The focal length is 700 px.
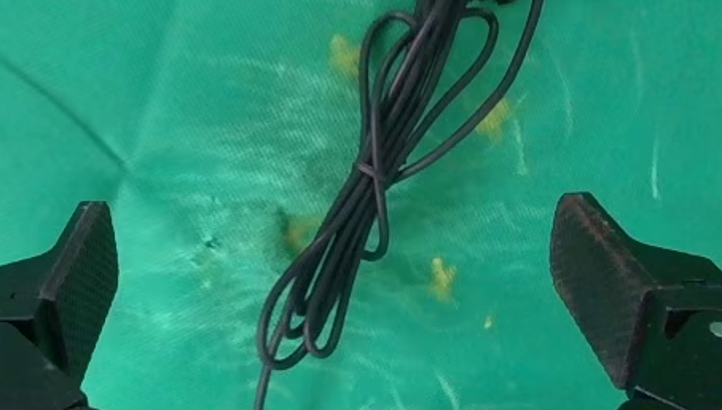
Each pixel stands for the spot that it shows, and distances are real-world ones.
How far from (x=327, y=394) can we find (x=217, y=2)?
0.443ft

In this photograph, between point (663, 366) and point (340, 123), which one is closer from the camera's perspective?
point (663, 366)

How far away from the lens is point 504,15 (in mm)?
235

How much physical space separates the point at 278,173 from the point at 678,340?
0.14 meters

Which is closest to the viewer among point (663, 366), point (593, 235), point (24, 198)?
point (663, 366)

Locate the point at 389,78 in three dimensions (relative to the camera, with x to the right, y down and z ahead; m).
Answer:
(0.009, -0.040, 0.222)

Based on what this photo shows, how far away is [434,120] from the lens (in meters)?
0.23

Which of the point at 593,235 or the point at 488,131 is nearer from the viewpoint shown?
the point at 593,235

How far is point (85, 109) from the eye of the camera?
199mm

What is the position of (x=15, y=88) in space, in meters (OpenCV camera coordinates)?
(-0.100, -0.034, 0.191)

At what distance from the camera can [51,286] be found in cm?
11.0

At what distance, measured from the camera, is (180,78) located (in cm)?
20.6

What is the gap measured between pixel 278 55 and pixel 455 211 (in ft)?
0.27

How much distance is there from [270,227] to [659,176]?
0.15m

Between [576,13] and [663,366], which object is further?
[576,13]

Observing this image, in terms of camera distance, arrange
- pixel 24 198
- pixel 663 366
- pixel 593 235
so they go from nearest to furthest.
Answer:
pixel 663 366, pixel 593 235, pixel 24 198

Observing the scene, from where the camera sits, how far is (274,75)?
215 mm

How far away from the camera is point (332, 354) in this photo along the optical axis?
23.9 cm

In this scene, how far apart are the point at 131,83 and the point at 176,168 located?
0.095 ft

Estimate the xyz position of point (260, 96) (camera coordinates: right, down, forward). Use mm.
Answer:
(-32, -34, 214)

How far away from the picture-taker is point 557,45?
0.800 ft

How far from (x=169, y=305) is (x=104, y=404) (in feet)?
0.13

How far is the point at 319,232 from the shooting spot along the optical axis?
21.8 cm
